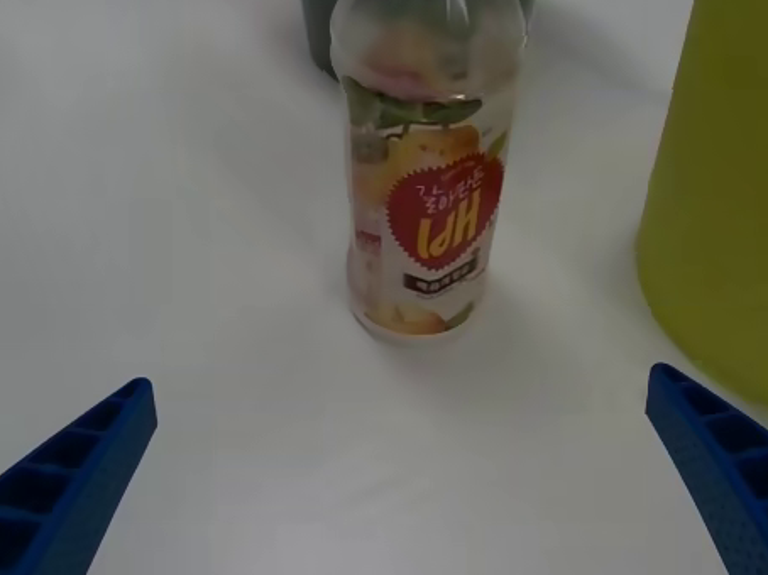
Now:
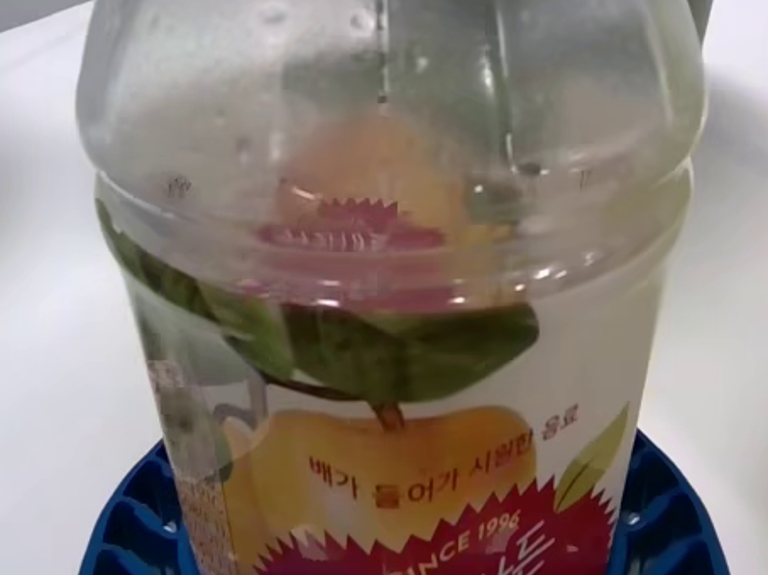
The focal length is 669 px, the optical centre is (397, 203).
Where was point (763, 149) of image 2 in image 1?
[583, 47]
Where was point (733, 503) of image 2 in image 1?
[572, 275]
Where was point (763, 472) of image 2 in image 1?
[591, 256]
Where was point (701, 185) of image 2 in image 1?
[538, 70]
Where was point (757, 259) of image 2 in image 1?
[581, 122]
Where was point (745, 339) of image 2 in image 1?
[575, 174]
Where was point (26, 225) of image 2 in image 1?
out of view
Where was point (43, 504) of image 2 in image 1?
out of view
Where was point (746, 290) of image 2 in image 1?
[575, 142]
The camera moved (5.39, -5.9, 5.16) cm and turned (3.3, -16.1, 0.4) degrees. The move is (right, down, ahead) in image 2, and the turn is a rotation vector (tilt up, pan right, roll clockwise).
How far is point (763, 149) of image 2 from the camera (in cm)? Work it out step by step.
In image 1: (583, 47)
Lens distortion: small
With the camera's turn undone = (583, 47) rotated by (-3.3, 16.1, -0.4) degrees = (804, 68)
Parallax in y = 68 - 149 = -81 px
Pixels from centre = 68 - 203 = -135 px
Depth = (focal length * move down - pixels from centre * move ahead) / parallax = (669 * (-5.9) - (-135) * 5.16) / (-81) = (-3947.1 - (-696.6)) / (-81) = -3250.5 / (-81) = 40.1 cm
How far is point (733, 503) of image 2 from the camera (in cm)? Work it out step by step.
In image 1: (572, 275)
Lens distortion: small
With the camera's turn undone = (572, 275) rotated by (-3.3, 16.1, -0.4) degrees = (799, 324)
Parallax in y = 324 - 503 = -179 px
Pixels from centre = 324 - 203 = 121 px
Depth = (focal length * move down - pixels from centre * move ahead) / parallax = (669 * (-5.9) - 121 * 5.16) / (-179) = (-3947.1 - 624.36) / (-179) = -4571.46 / (-179) = 25.5 cm
